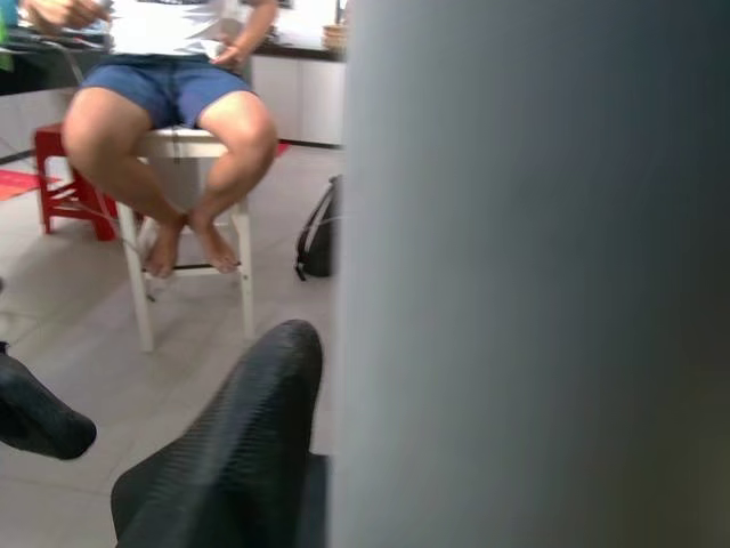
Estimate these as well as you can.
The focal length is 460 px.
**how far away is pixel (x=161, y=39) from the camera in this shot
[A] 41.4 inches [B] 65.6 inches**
A

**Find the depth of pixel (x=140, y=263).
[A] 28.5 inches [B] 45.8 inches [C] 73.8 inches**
B

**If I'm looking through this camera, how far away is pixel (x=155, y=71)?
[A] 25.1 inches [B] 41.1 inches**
B

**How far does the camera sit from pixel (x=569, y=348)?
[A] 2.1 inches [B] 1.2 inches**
A

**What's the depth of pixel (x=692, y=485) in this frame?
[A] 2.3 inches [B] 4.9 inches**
A

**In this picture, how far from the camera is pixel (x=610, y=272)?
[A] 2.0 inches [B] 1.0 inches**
A

